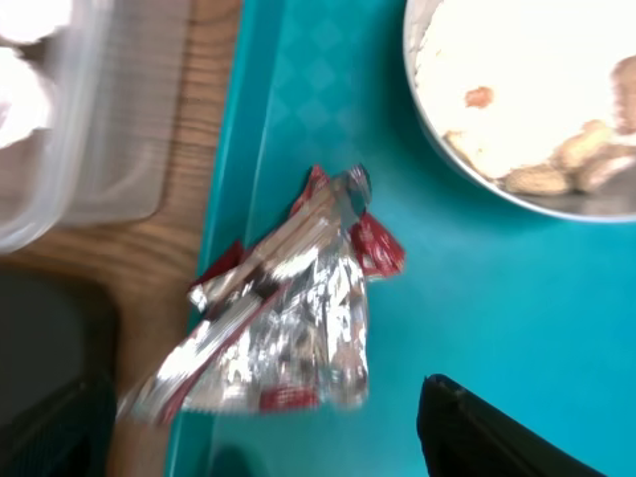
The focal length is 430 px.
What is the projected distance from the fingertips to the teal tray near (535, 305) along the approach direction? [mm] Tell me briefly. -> 76 mm in the pointing direction.
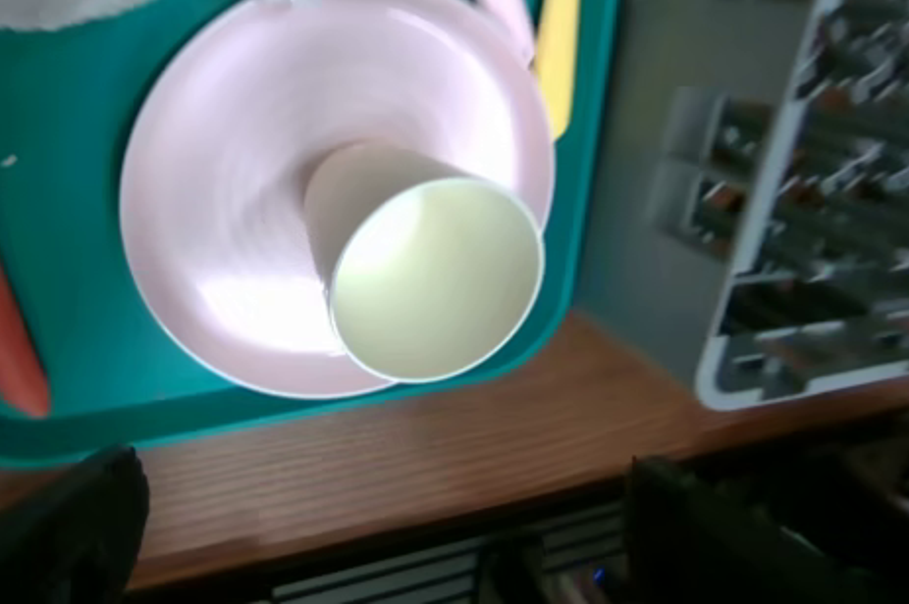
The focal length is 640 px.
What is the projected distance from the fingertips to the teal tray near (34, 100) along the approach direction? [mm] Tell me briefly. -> 159 mm in the pointing direction.
